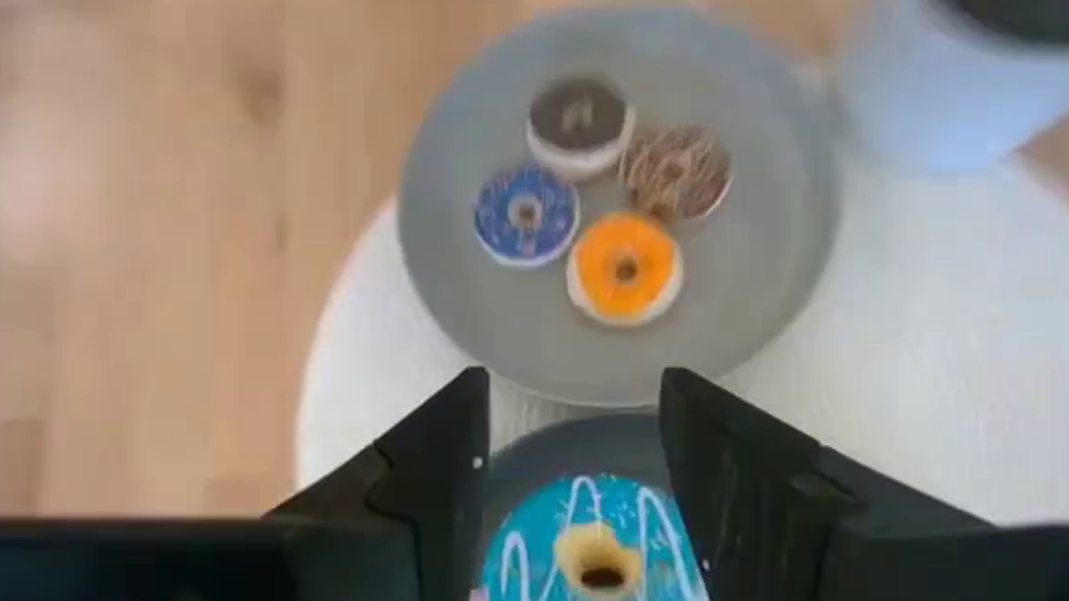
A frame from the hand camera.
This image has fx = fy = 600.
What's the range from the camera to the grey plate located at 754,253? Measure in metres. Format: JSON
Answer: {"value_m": 0.260}
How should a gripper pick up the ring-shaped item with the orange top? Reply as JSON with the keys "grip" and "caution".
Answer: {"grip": "close gently on opposite sides of its outer edge", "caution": "avoid bumping the items next to it"}
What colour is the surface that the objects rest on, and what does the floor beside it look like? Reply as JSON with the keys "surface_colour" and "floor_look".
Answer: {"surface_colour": "white", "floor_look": "light brown wood"}
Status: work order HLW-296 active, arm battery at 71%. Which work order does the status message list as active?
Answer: HLW-296
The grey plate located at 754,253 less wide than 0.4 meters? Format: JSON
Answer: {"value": true}
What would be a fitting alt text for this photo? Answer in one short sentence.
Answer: A black gripper hovers over plates of colourful donuts on a white round-edged table.
